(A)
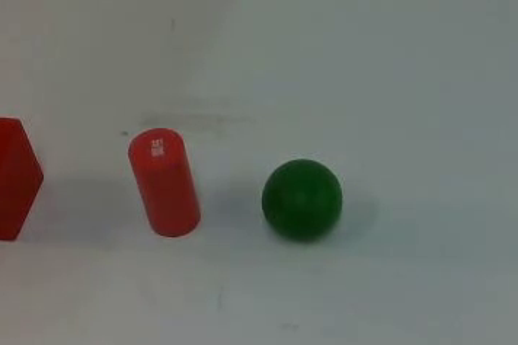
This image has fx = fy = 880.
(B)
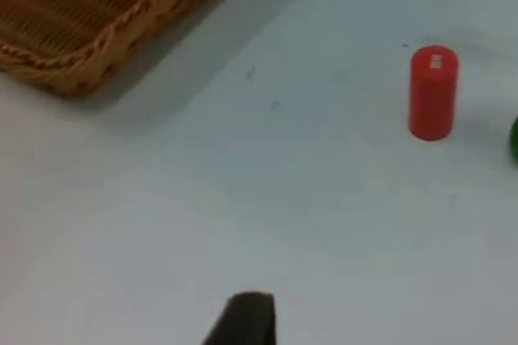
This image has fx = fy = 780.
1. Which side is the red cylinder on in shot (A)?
left
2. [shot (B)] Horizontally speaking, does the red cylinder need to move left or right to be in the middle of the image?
left
